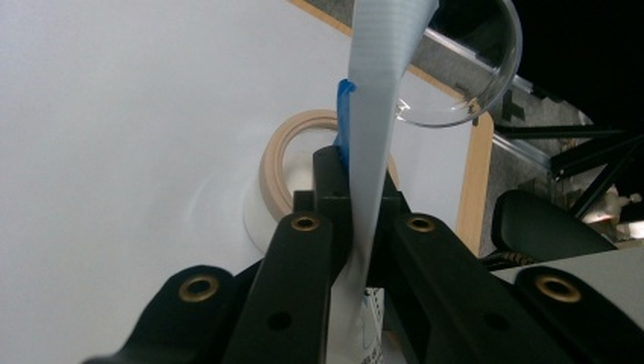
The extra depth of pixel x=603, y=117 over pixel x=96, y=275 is 122.0 cm.
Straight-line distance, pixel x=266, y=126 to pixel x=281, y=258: 23.6 cm.
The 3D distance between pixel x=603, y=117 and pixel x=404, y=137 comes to 160.0 cm.
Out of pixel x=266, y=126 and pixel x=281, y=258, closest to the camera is pixel x=281, y=258.
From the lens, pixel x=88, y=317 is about 20.0 cm away.
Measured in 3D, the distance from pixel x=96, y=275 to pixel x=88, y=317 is 2.5 cm.
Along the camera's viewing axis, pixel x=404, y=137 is 34.5 cm out.
